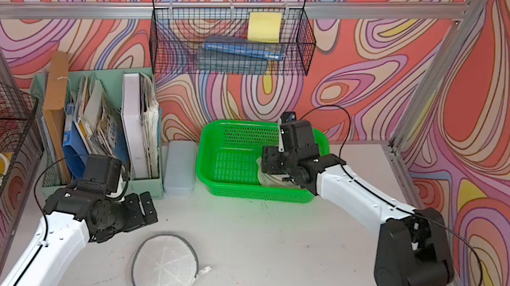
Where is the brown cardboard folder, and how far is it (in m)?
(57, 99), 0.858 m
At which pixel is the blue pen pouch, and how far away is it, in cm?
(231, 47), 89.2 cm
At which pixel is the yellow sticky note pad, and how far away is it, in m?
(263, 27), 0.905 m
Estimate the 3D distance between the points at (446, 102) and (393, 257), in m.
0.719
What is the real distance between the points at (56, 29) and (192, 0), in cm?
36.2
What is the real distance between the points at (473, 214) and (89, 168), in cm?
91.4
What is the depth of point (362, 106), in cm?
116.6
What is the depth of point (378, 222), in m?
0.562
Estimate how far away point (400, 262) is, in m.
0.527
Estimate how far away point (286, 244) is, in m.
1.013
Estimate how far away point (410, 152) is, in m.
1.197
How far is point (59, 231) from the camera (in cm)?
52.3
